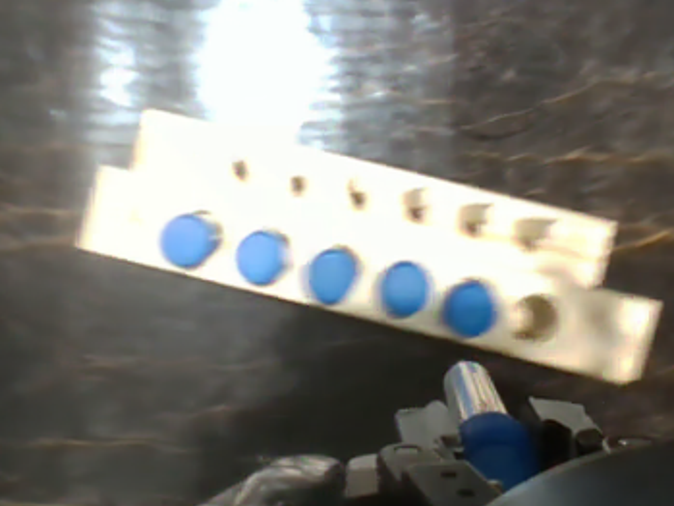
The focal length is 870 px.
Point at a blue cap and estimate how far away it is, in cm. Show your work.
Location: (190, 234)
Edges: (168, 260), (207, 221)
Span in the image = √((207 - 168)² + (260 - 221)²) = 55 px
Real span ≈ 2.1 cm
Distance from the camera = focal length · real span / span in the image = 870 · 2.1 / 55 = 33.2 cm
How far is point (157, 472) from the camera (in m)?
0.439
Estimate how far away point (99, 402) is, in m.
0.435
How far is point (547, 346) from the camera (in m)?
0.361
